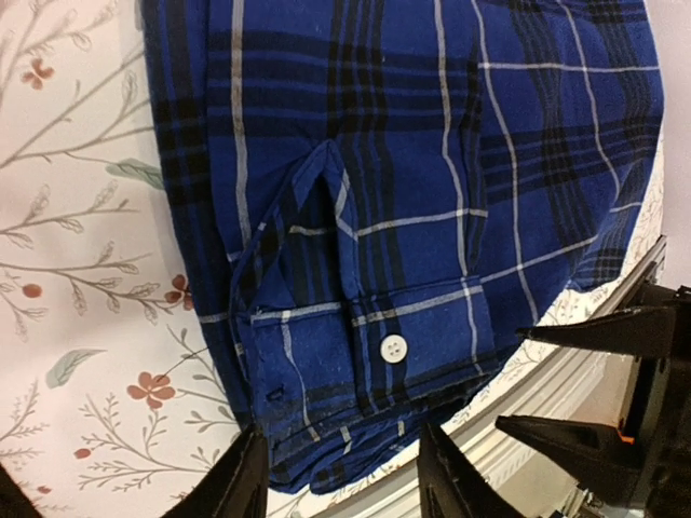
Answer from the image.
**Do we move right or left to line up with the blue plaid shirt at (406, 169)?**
right

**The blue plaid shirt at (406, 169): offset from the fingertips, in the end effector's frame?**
2.8 cm to the right / 5.2 cm up / 9.8 cm forward.

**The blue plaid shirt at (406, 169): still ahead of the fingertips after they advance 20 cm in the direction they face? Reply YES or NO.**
NO.

